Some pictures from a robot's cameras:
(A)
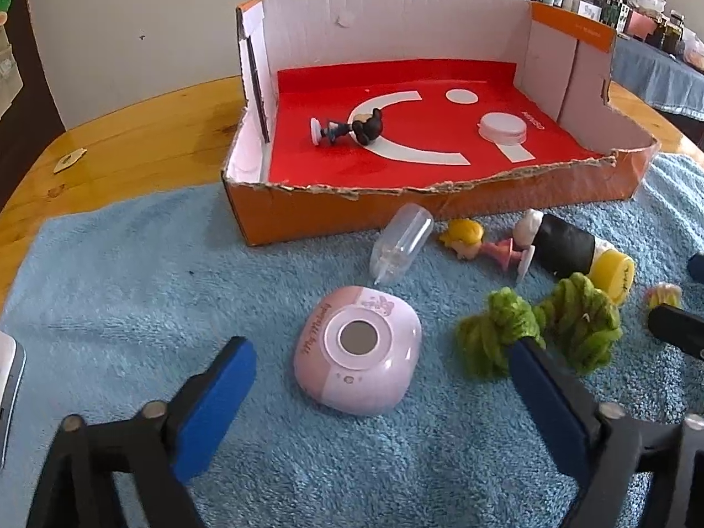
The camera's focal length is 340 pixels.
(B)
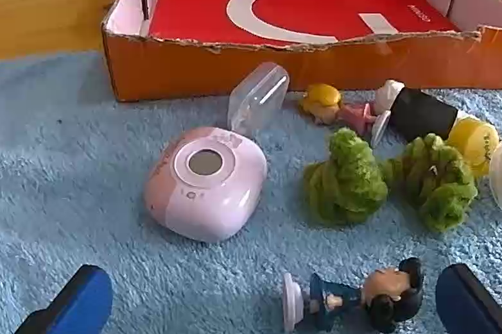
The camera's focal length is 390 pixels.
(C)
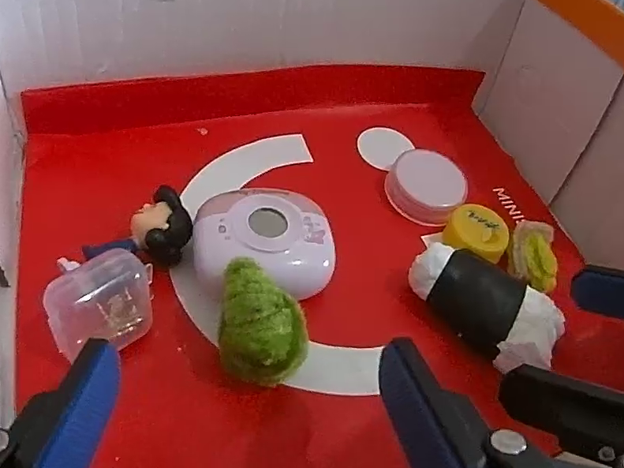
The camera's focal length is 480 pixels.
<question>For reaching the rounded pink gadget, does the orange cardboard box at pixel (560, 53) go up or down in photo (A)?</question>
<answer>down</answer>
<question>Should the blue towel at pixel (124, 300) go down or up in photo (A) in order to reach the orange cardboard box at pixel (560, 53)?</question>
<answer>up</answer>
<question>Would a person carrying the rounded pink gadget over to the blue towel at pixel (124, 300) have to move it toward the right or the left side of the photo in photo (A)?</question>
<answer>left</answer>
